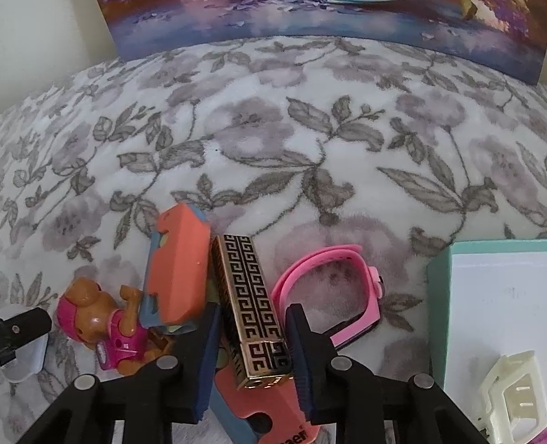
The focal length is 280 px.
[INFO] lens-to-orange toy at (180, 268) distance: 0.126 m
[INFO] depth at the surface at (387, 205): 0.161 m
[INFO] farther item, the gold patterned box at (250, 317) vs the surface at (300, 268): the surface at (300, 268)
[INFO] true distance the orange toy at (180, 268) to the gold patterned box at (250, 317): 0.043 m
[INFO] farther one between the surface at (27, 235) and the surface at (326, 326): the surface at (27, 235)
